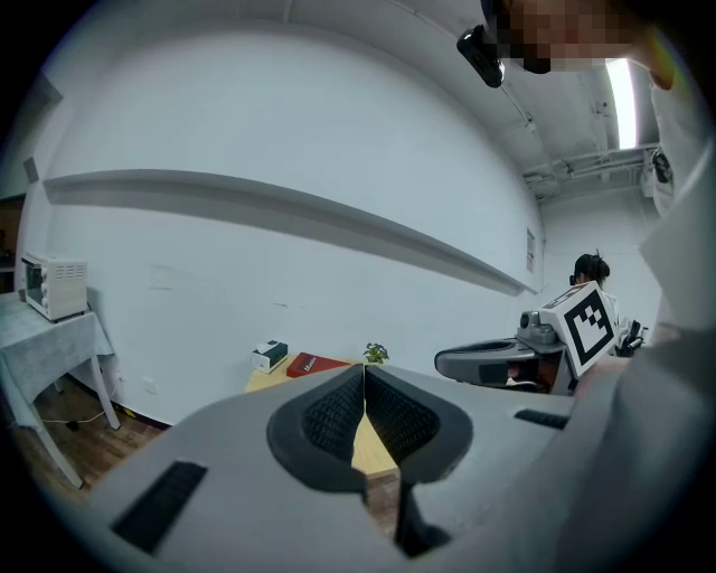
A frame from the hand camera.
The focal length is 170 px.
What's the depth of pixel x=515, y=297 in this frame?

Pixel x=515, y=297 sits about 174.4 centimeters away.

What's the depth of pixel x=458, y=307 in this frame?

Pixel x=458, y=307 sits about 123.9 centimeters away.

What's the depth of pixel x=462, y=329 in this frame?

Pixel x=462, y=329 sits about 129.0 centimeters away.

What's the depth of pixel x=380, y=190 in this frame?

Pixel x=380, y=190 sits about 74.2 centimeters away.

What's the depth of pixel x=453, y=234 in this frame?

Pixel x=453, y=234 sits about 95.1 centimeters away.

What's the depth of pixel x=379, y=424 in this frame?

Pixel x=379, y=424 sits about 8.1 centimeters away.

